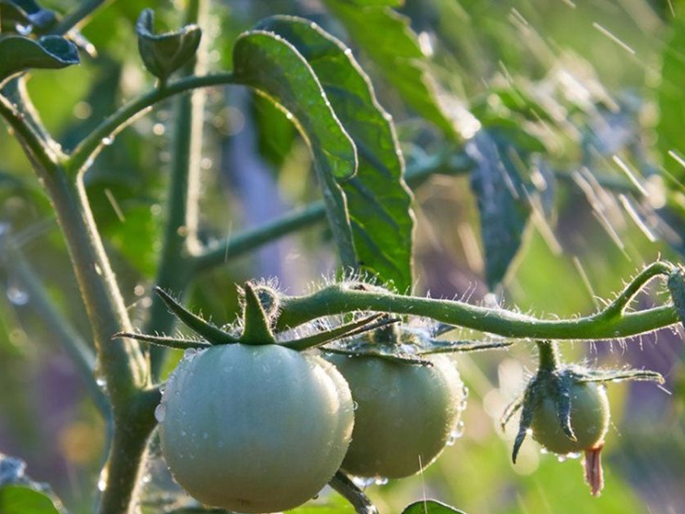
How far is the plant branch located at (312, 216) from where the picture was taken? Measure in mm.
538 millimeters.

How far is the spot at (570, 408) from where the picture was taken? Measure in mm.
410 millimeters.

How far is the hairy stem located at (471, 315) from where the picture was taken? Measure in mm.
377 millimeters.

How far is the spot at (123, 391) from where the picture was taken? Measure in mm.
417 millimeters.

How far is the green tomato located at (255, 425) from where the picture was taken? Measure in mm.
373 millimeters.

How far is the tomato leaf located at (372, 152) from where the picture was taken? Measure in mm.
438 millimeters.

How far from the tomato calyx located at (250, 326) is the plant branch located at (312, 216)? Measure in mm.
163 millimeters.

